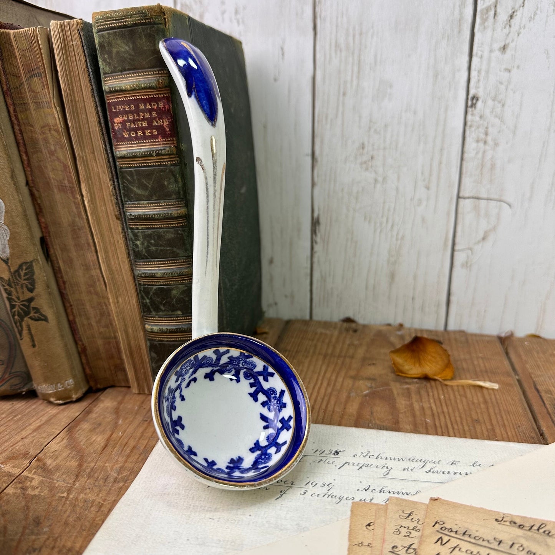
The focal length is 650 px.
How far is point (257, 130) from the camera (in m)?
0.357
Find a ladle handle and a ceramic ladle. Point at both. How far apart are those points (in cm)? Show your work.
Ladle handle: pixel (206, 171), depth ≈ 25.7 cm
Ceramic ladle: pixel (222, 371), depth ≈ 27.4 cm
Gap across the image ≈ 8.1 cm
Depth gap = 27.4 - 25.7 = 1.7 cm
Straight-line distance = sqrt(gap across the image^2 + depth gap^2) = sqrt(8.1^2 + 1.7^2) = 8.3 cm
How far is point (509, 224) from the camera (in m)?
0.341
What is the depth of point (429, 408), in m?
0.297
